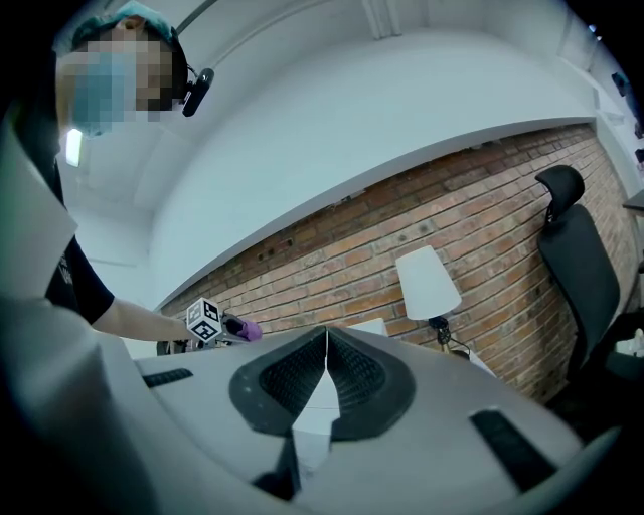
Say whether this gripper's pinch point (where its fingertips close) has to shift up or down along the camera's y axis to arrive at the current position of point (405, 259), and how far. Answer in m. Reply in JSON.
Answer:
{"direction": "up", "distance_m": 0.036}

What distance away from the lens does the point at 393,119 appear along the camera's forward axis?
1.436 feet

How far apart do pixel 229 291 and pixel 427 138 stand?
3.954ft

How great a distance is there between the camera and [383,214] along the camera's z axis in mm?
553

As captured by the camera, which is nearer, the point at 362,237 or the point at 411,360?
the point at 411,360

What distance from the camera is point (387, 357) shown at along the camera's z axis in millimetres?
63

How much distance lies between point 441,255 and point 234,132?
58.28 inches

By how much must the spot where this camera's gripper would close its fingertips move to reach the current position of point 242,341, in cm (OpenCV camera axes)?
(-23.6, 21.0, 27.6)

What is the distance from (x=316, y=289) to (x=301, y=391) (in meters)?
0.548

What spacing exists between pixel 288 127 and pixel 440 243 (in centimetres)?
87.4

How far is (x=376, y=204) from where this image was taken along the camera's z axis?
567 millimetres

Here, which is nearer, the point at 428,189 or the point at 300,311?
the point at 428,189

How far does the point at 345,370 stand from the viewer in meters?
0.080

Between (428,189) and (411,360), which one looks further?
(428,189)

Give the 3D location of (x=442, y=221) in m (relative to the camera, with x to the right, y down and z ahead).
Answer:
(0.430, -0.114, 0.466)

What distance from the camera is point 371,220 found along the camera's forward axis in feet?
1.865

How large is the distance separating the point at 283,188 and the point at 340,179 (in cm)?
24.0

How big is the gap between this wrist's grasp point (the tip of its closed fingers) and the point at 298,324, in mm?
593

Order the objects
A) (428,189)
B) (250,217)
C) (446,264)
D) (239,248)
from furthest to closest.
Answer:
(239,248)
(250,217)
(428,189)
(446,264)

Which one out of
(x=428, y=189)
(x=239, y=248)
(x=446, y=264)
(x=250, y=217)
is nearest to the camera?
(x=446, y=264)

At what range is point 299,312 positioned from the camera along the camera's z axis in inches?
24.95

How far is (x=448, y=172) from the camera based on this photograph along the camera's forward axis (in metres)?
0.466

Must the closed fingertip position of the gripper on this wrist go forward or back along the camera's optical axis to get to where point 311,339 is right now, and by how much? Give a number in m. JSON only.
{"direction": "back", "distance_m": 0.019}

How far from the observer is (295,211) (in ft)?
1.868

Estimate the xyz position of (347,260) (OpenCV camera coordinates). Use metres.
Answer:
(0.092, 0.027, 0.586)

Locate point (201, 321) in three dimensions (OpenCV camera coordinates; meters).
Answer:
(-0.288, 0.162, 0.284)

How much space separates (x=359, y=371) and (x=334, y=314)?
0.536 metres
